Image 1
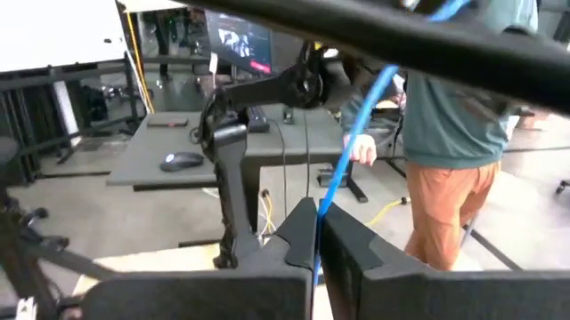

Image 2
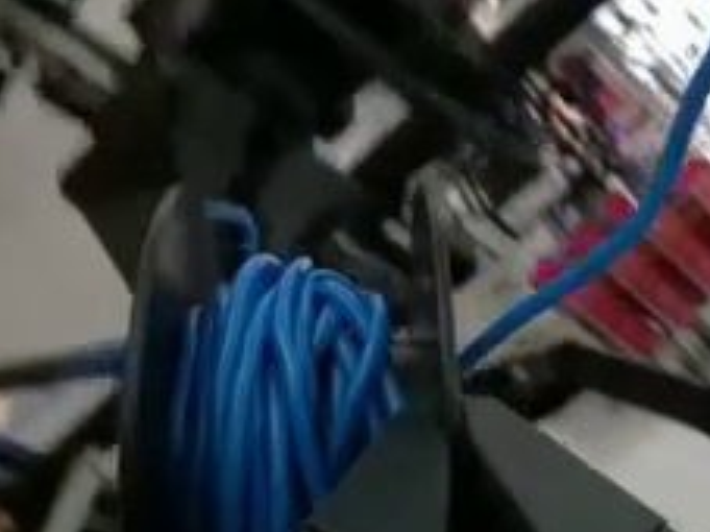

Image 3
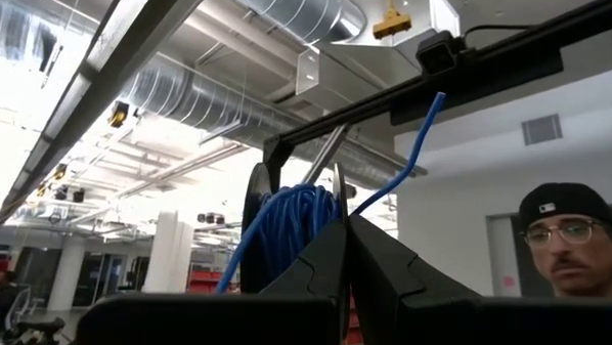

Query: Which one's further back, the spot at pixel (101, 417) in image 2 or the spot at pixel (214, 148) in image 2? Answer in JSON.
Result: {"result": "spot at pixel (101, 417) in image 2"}
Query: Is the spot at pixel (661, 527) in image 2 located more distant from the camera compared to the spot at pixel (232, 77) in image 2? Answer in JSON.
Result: {"result": false}
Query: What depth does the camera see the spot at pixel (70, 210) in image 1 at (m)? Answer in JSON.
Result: {"result_m": 2.04}
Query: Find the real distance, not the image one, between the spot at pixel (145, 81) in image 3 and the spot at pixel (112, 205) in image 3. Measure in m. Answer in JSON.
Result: {"result_m": 3.13}
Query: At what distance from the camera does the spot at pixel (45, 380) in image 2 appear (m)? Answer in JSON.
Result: {"result_m": 0.84}
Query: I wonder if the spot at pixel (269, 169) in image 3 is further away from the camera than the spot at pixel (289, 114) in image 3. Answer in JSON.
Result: {"result": false}
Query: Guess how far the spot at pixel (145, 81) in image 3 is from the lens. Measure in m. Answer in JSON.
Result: {"result_m": 2.36}
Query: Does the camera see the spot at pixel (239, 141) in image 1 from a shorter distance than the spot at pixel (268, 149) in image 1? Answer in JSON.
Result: {"result": true}
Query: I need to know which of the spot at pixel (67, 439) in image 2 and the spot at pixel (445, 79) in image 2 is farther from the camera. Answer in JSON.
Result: {"result": "spot at pixel (67, 439) in image 2"}
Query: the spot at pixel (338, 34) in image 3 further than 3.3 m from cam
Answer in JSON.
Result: {"result": false}
